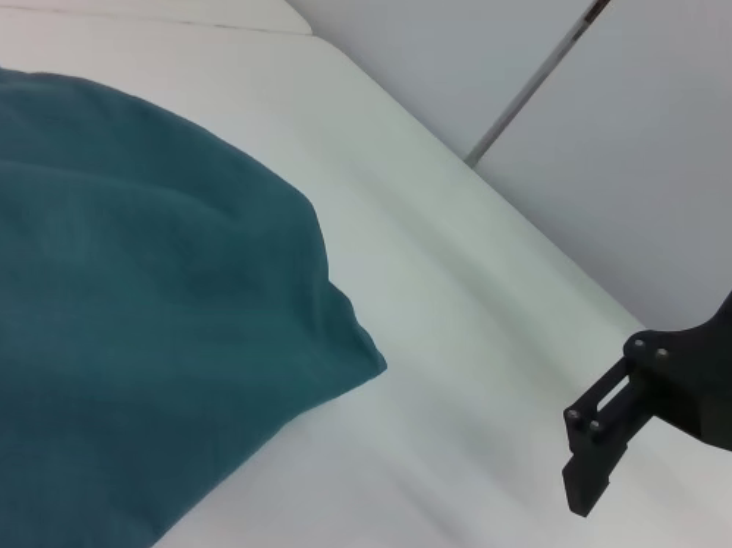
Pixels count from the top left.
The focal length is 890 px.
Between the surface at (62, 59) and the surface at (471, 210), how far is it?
34.1 cm
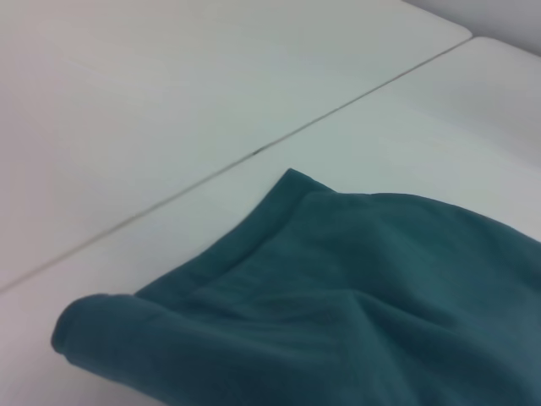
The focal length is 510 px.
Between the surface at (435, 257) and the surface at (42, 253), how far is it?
26.0 cm
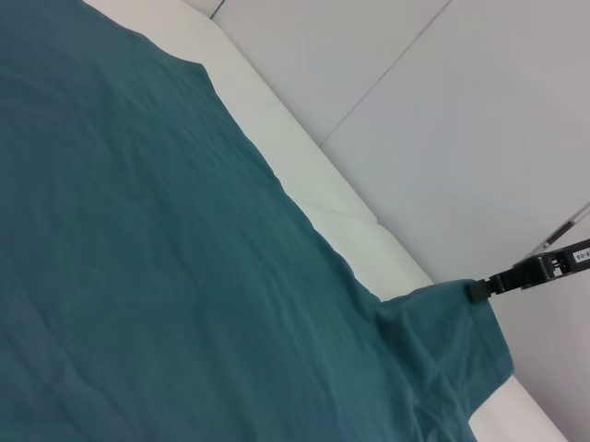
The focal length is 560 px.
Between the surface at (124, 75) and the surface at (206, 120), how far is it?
10.8 cm
